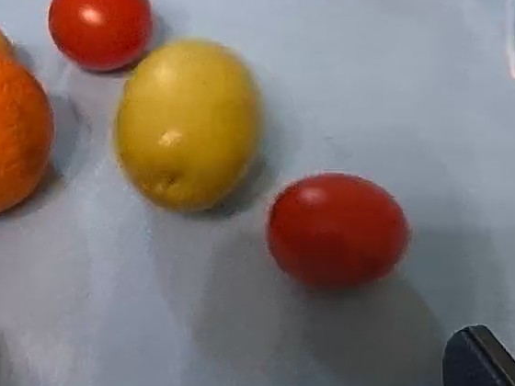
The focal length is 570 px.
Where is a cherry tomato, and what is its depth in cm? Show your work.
Pixel: (101, 18)
Edges: (49, 20), (152, 20)
Apparent size = 152 − 49 = 103 px
True size ≈ 3.0 cm
Distance from the camera = focal length × true size / apparent size = 570 × 3.0 / 103 = 16.6 cm
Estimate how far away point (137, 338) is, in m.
0.12
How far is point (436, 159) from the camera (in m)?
0.15
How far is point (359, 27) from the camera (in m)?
0.18
